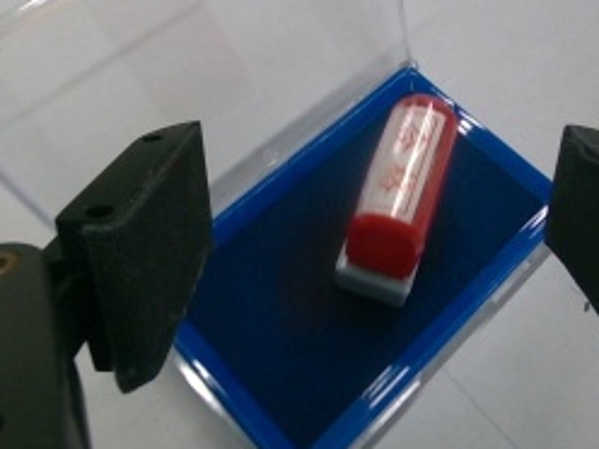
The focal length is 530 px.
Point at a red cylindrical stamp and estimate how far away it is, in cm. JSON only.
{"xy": [390, 225], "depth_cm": 13.5}
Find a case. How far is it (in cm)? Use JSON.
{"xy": [230, 27], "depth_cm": 20.2}
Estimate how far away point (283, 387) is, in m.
0.157
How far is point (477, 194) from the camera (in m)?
0.187
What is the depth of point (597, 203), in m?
0.096
